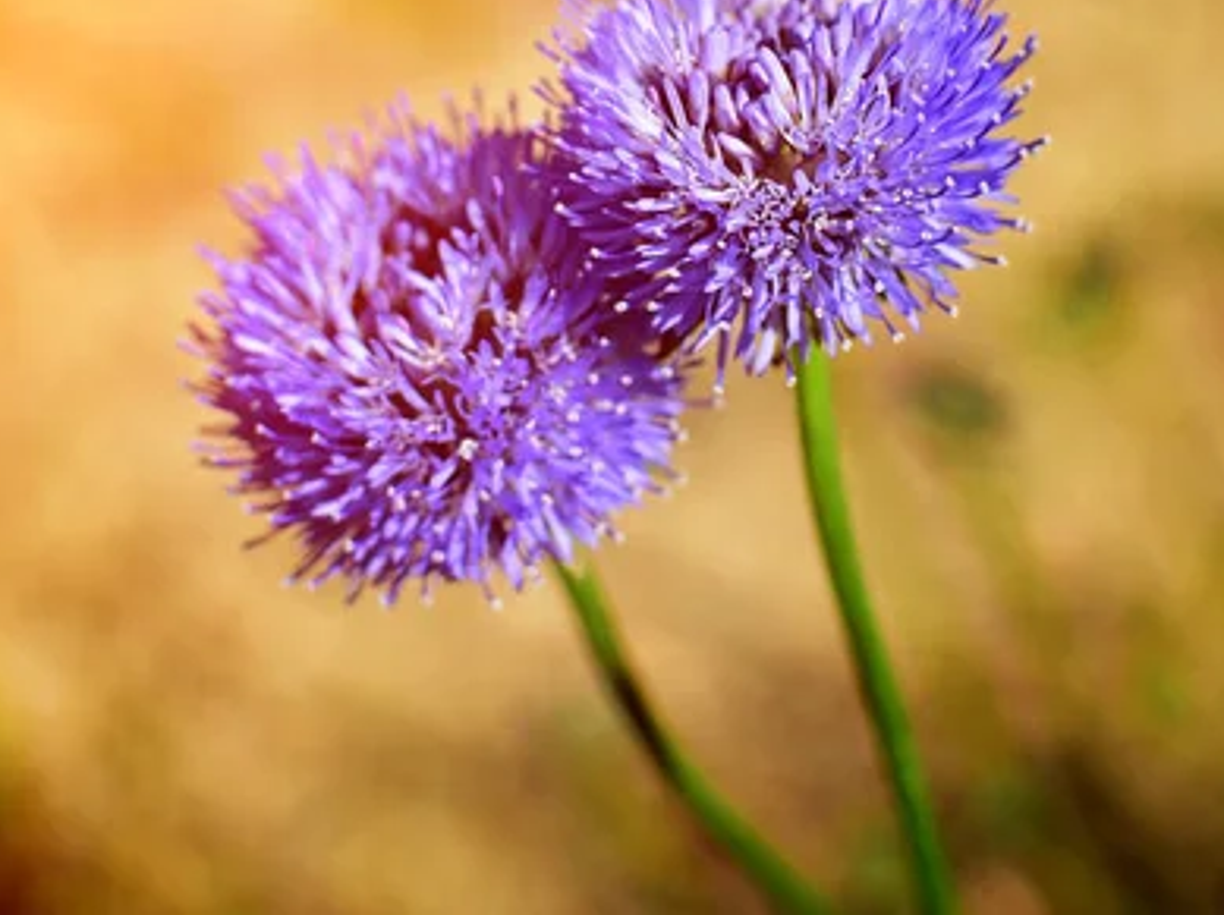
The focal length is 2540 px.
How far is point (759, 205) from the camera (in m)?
0.151
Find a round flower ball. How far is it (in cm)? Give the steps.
Position in the image: (785, 139)
Endpoints: (558, 114), (1024, 158)
Apparent size = √((1024 - 558)² + (158 - 114)²) = 468 px
Real size ≈ 2.8 cm
Distance from the camera = focal length × real size / apparent size = 2540 × 2.8 / 468 = 15.2 cm
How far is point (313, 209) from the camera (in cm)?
16.5
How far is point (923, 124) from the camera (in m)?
0.151
